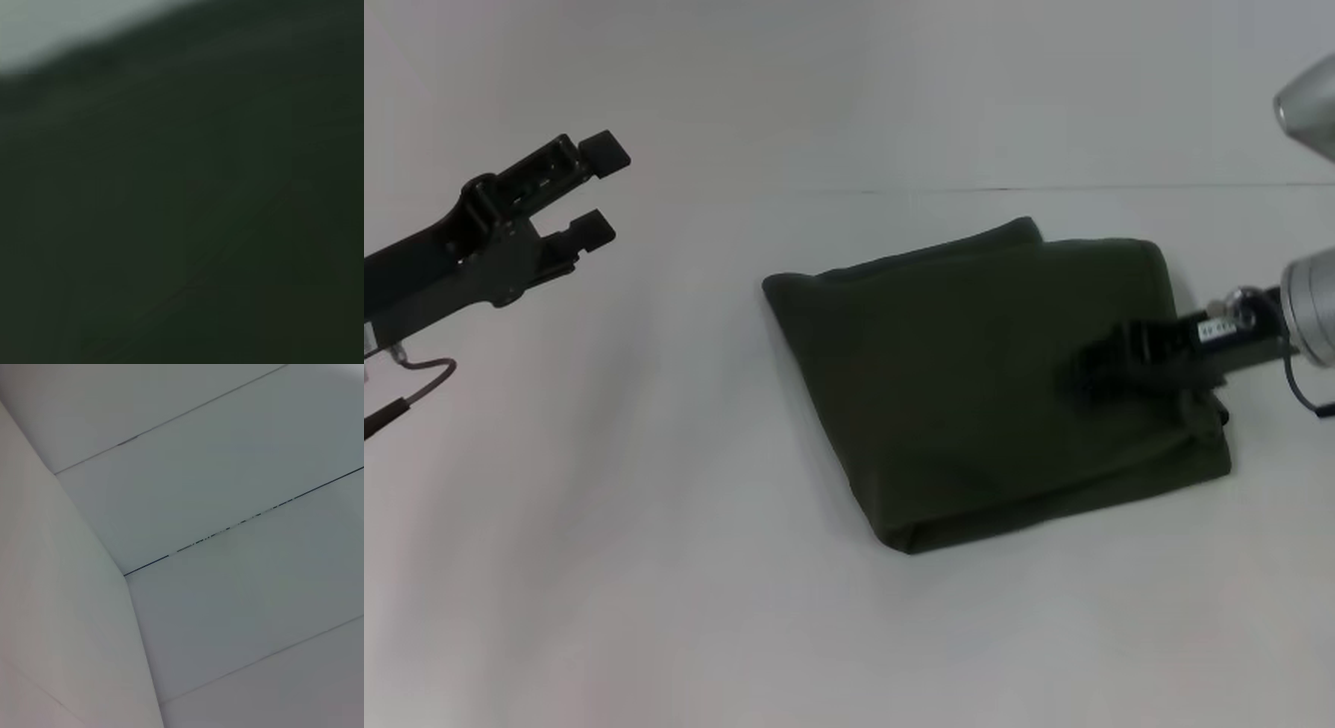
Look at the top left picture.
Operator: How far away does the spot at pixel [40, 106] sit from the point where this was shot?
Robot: 35.0 cm
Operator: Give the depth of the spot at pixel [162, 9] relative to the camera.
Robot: 34.6 cm
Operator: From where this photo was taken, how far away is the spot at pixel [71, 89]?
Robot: 34.6 cm
